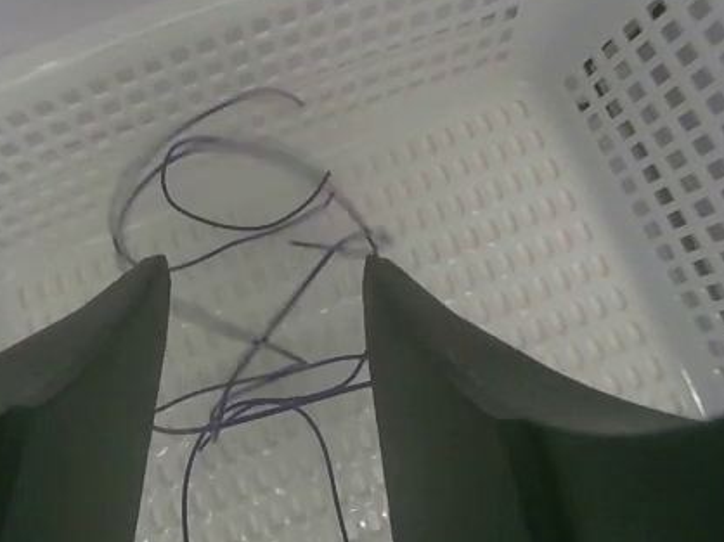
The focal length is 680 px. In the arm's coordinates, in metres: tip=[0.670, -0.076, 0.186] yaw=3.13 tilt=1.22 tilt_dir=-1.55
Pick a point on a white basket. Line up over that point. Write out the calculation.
White basket: at (555, 75)
Where the gripper would land: (303, 360)
Error right in the image: about 0.132 m
Error up in the image: about 0.138 m
Image right, in the arm's axes = (cos(yaw), sin(yaw)) = (cos(3.13), sin(3.13)) = (-1.000, 0.012)
Image up, in the arm's axes = (-sin(yaw), cos(yaw)) = (-0.012, -1.000)
Move = error right * image right + error up * image up = 0.132 * (-1.000, 0.012) + 0.138 * (-0.012, -1.000) = (-0.134, -0.136) m
Target = tip + move = (0.670, -0.076) + (-0.134, -0.136) = (0.536, -0.212) m
Length of the move = sqrt((-0.134)^2 + (-0.136)^2) = 0.191 m
Lined up to begin with (within 0.02 m)? 0.191 >= 0.02, so no
